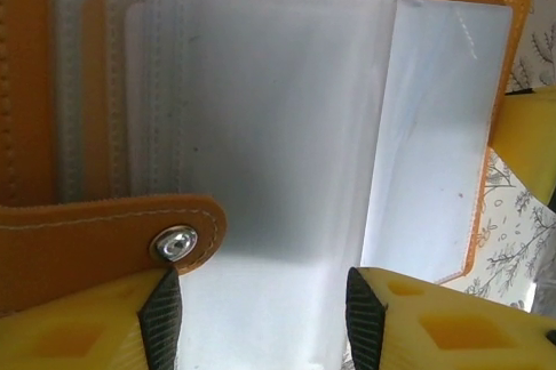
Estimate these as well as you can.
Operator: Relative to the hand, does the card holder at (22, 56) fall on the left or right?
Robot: That's left.
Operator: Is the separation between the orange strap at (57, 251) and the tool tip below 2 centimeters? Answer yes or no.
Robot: no
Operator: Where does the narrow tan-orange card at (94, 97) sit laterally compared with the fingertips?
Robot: Just about 3.0 centimeters to the left.
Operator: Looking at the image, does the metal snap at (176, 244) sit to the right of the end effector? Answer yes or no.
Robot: no
